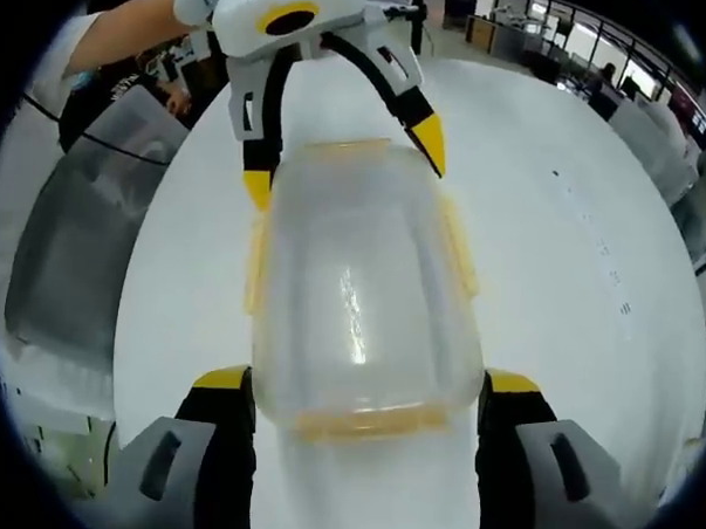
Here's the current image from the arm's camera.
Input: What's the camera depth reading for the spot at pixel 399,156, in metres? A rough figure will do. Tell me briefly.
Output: Somewhere near 0.16 meters.
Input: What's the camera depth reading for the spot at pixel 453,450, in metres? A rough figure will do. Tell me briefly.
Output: Somewhere near 0.13 meters.
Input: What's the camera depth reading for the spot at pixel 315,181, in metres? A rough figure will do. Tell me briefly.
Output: Somewhere near 0.15 meters.
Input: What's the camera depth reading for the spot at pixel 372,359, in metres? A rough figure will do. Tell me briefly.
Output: Somewhere near 0.10 meters.
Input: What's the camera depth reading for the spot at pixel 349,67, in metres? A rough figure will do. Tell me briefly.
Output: Somewhere near 0.42 meters.
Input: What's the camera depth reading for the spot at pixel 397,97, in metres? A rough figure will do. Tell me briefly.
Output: Somewhere near 0.13 meters.
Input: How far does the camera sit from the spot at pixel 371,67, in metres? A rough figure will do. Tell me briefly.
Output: About 0.11 meters.
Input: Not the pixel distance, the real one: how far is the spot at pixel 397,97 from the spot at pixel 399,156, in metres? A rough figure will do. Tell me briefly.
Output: I get 0.04 meters.
